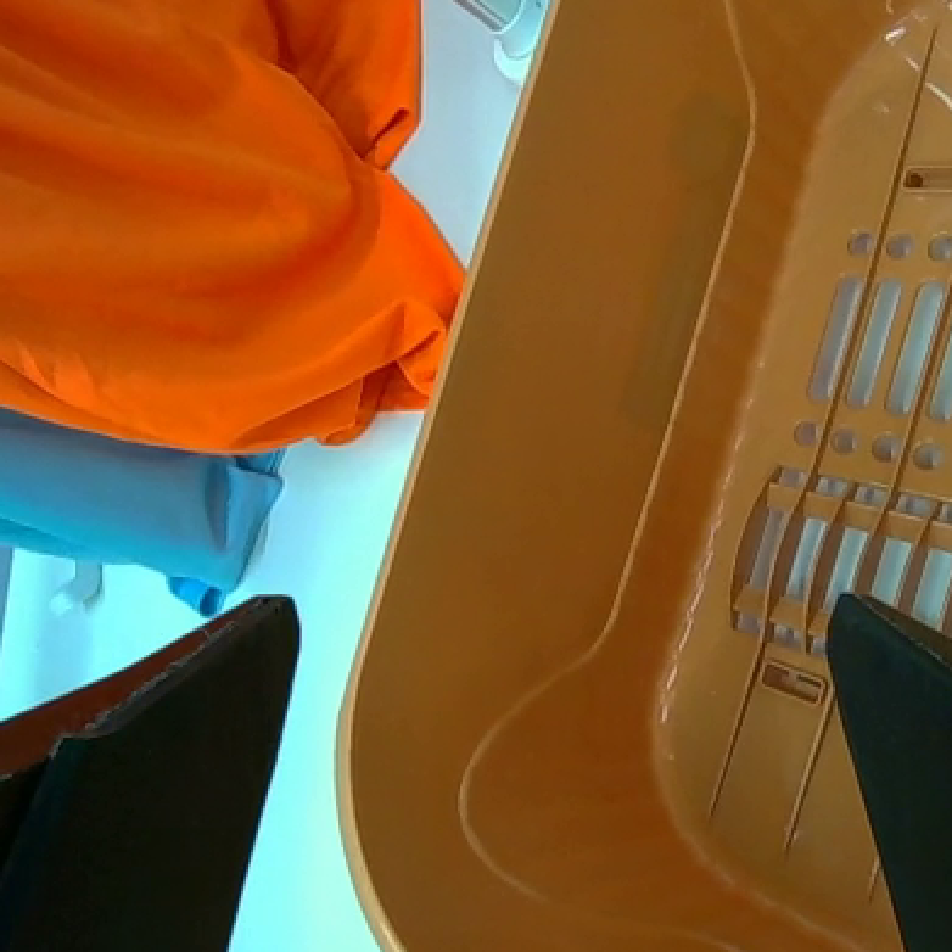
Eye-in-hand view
Query: Along the gripper's pointing direction, would the orange shorts at [76, 164] lie beyond a 20 centimetres advance? (yes/no)
Result: Yes.
Query: What lateral offset separates the orange shorts at [76, 164] from the gripper's fingertips (centimetres)?
Result: I'd say 21.5 centimetres to the left.
